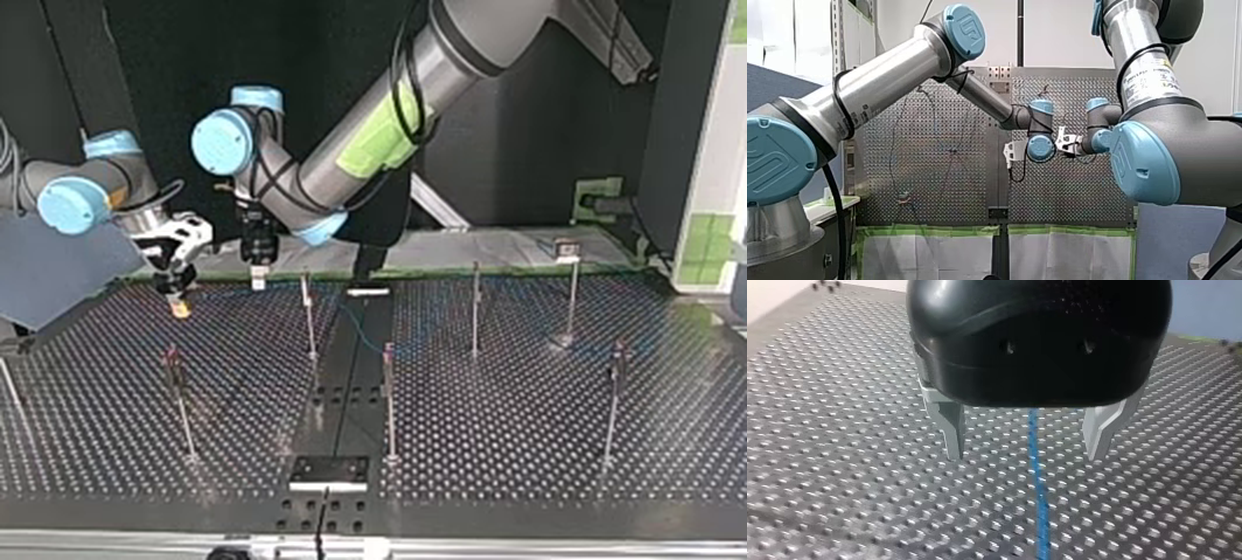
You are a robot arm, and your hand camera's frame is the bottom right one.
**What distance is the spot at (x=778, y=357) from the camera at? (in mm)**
Its depth is about 469 mm.

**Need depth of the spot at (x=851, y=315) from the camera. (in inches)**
Somewhere near 23.3 in.

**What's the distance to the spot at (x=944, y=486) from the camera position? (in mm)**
It's about 332 mm away.

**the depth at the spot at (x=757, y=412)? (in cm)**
Estimated at 38.2 cm.

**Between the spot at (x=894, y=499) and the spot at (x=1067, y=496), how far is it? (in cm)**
About 16.0 cm.

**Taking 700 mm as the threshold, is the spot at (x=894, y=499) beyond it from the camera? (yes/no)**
No.

